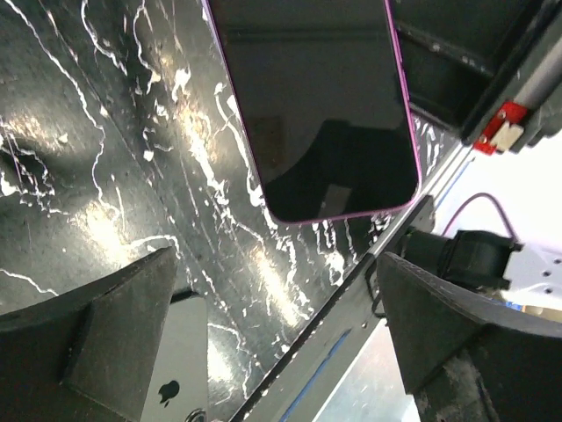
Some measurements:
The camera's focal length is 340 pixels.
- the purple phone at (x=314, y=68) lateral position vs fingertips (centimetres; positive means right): 1.4
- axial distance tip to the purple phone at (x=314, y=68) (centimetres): 4.7
